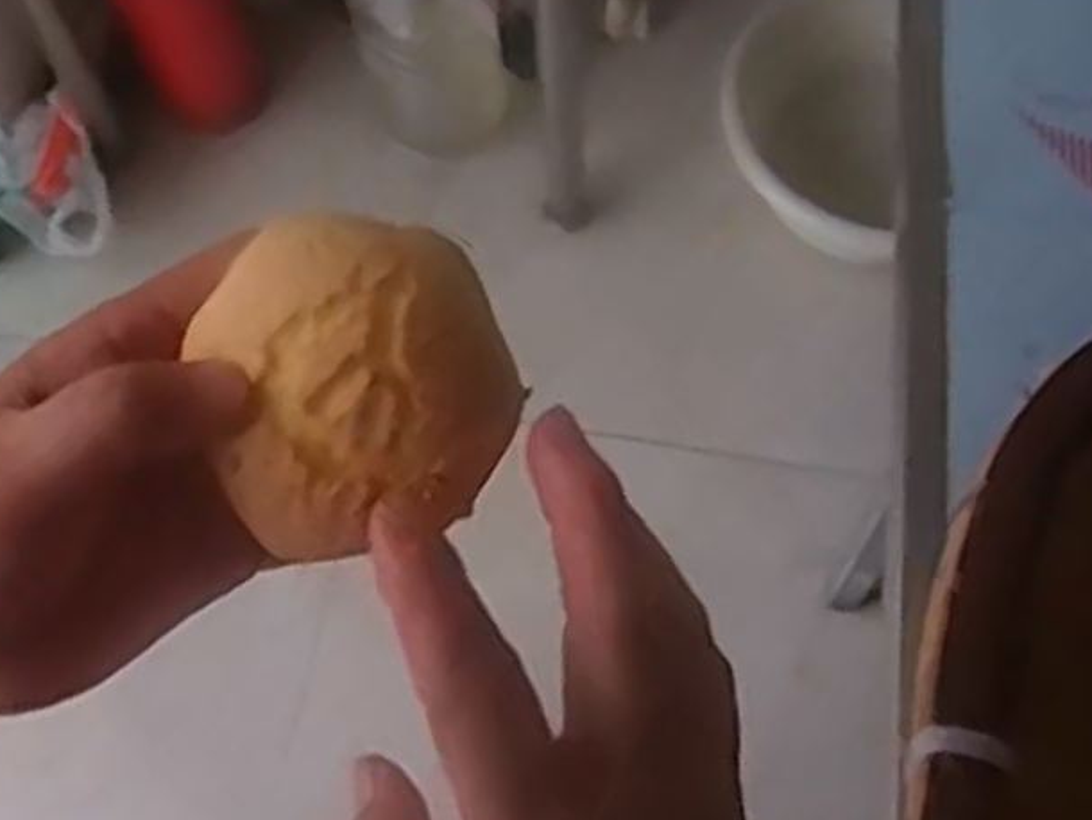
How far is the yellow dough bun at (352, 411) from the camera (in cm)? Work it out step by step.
Edges: (265, 224), (367, 549)
True size: about 7.6 cm
Size in pixels = sqrt((367 - 265)^2 + (549 - 224)^2) = 341 px
Focal length: about 1340 px
Distance from the camera = focal length * true size / size in pixels = 1340 * 7.6 / 341 = 29.9 cm
